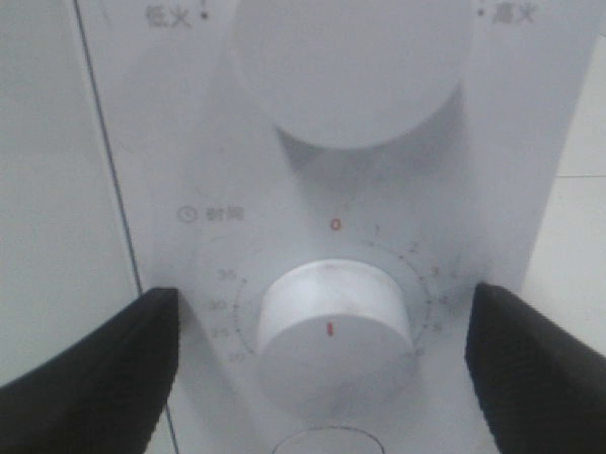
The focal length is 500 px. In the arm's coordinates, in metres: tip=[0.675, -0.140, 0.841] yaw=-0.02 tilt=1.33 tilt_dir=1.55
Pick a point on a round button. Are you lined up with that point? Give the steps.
Round button: at (329, 439)
Going straight down, the gripper lands at: (324, 322)
Gap right in the picture ≈ 0.004 m
Gap up in the picture ≈ 0.003 m
Picture right, in the arm's axes = (cos(yaw), sin(yaw)) = (cos(-0.02), sin(-0.02)) = (1.000, -0.020)
Picture up, in the arm's axes = (-sin(yaw), cos(yaw)) = (0.020, 1.000)
Move = gap right · picture right + gap up · picture up = 0.004 · (1.000, -0.020) + 0.003 · (0.020, 1.000) = (0.004, 0.003) m
New position = tip + move = (0.675, -0.140) + (0.004, 0.003) = (0.679, -0.137) m
Length of the move = √(0.004² + 0.003²) = 0.005 m
Lined up (within 0.02 m)? 0.005 < 0.02, so yes
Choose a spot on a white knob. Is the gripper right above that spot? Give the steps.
White knob: at (334, 343)
Going straight down, the gripper lands at: (324, 322)
Gap right in the picture ≈ 0.002 m
Gap up in the picture ≈ -0.010 m
Picture right, in the arm's axes = (cos(yaw), sin(yaw)) = (cos(-0.02), sin(-0.02)) = (1.000, -0.020)
Picture up, in the arm's axes = (-sin(yaw), cos(yaw)) = (0.020, 1.000)
Move = gap right · picture right + gap up · picture up = 0.002 · (1.000, -0.020) + (-0.010) · (0.020, 1.000) = (0.002, -0.010) m
New position = tip + move = (0.675, -0.140) + (0.002, -0.010) = (0.677, -0.150) m
Length of the move = √(0.002² + (-0.010)²) = 0.010 m
Lined up (within 0.02 m)? 0.010 < 0.02, so yes
